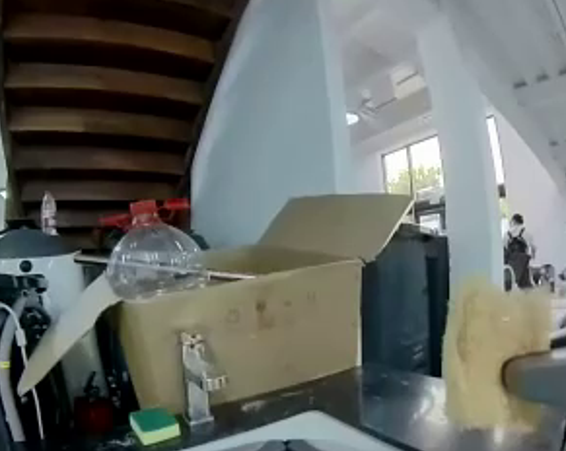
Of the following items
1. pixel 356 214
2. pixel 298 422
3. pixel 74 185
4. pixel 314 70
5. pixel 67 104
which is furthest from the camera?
pixel 74 185

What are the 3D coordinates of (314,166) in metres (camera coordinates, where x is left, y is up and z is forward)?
(-0.121, 0.233, 1.160)

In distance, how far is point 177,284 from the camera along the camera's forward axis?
64.4 cm

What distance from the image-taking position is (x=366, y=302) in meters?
1.19

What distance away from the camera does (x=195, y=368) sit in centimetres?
41.0

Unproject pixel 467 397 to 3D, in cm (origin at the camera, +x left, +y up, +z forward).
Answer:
(-9.9, -8.6, 12.2)

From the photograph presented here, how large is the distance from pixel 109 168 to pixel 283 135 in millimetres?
1303

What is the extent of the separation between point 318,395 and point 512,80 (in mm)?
3295

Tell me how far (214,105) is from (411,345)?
1.82m

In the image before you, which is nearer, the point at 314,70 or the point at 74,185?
the point at 314,70

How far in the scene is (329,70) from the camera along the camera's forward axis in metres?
1.14

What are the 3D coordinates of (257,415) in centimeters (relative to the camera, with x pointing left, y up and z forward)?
(4.5, -34.0, 45.5)

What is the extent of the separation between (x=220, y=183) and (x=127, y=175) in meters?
0.76

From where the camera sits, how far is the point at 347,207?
0.94 m

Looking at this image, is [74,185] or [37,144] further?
[74,185]

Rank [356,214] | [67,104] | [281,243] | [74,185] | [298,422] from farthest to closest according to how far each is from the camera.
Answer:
[74,185] > [67,104] > [281,243] > [356,214] > [298,422]

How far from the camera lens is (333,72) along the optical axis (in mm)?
1152

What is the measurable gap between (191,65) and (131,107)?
0.47 metres

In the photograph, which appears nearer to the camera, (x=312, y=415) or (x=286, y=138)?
(x=312, y=415)

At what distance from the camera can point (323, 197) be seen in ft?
3.52

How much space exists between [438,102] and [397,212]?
46.29 inches

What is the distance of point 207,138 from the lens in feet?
6.78

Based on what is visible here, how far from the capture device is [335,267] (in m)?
0.65
